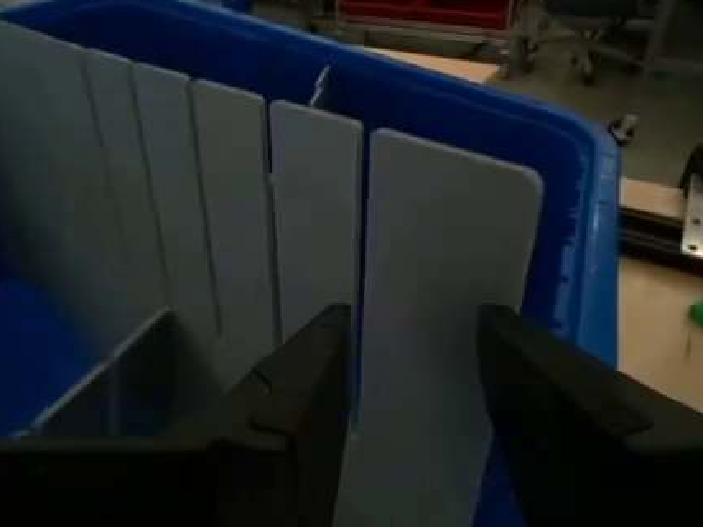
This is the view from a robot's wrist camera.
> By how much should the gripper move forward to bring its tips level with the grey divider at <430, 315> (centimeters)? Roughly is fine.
1 centimeter
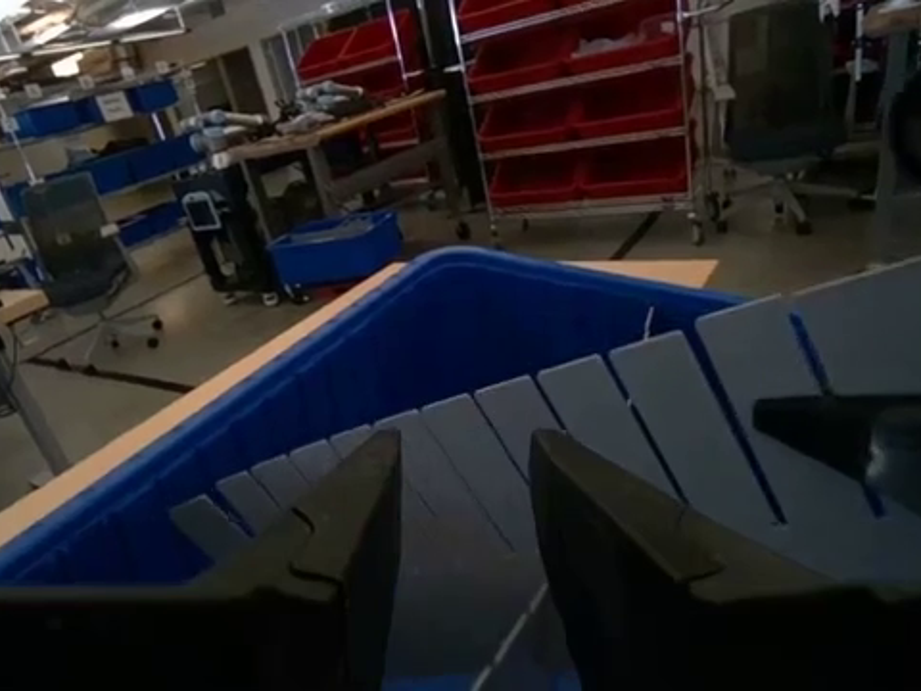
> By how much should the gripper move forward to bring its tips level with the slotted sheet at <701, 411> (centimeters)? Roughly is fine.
12 centimeters
